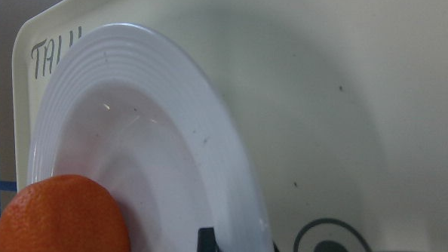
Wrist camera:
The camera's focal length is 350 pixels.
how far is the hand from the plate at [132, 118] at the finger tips 91 millimetres
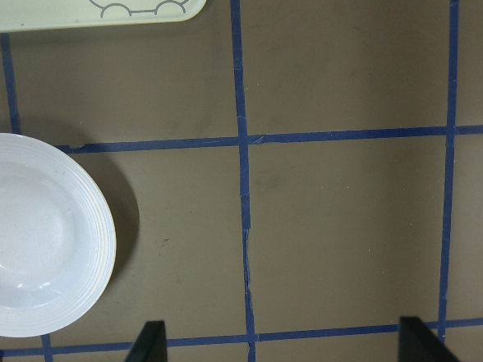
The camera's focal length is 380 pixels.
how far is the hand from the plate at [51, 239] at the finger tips 358 millimetres
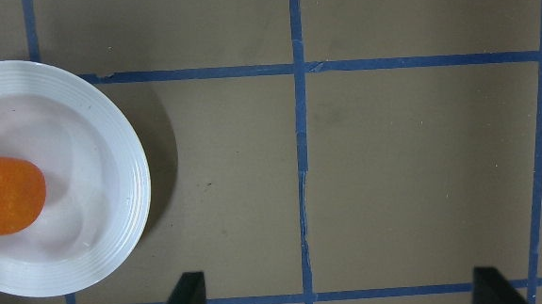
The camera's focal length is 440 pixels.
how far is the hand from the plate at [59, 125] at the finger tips 350 millimetres
